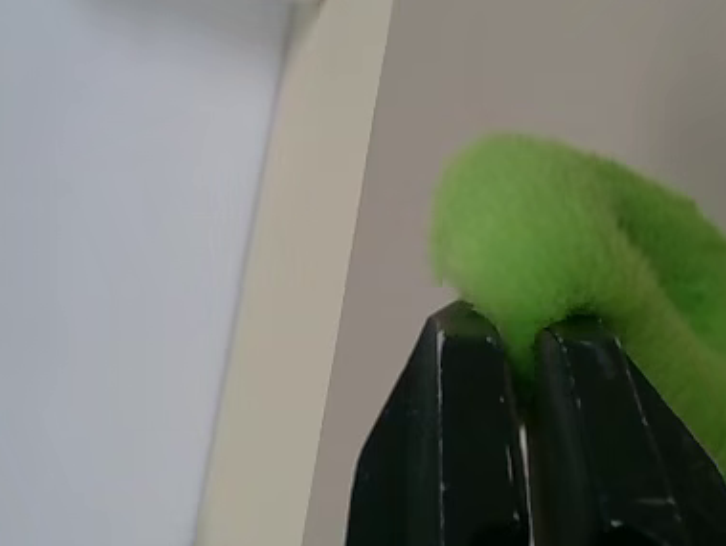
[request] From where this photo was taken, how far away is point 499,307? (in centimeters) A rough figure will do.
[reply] ~9 centimeters
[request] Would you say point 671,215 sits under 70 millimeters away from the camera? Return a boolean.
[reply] false
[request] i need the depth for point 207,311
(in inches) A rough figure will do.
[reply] ~27 inches
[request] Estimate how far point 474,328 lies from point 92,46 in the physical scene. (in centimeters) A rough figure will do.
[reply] ~65 centimeters
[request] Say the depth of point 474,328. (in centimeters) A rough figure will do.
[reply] ~8 centimeters
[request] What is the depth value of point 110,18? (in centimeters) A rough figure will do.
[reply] ~66 centimeters
